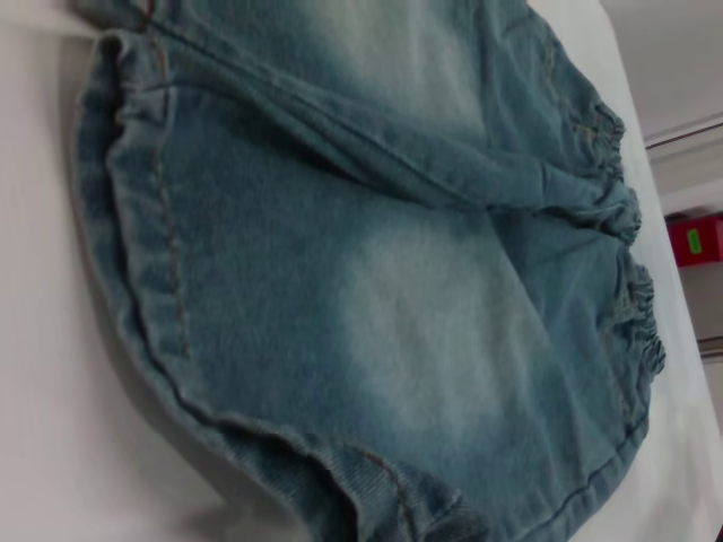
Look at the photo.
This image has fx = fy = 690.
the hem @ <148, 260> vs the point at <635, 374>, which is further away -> The point at <635, 374>
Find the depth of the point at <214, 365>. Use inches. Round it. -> 7 inches
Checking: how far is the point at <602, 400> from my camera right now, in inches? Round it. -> 17 inches
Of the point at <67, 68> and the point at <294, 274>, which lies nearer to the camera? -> The point at <67, 68>
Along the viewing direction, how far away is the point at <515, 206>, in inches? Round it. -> 13 inches
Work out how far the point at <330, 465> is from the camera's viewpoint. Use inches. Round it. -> 7 inches
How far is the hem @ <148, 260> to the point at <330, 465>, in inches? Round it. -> 3 inches
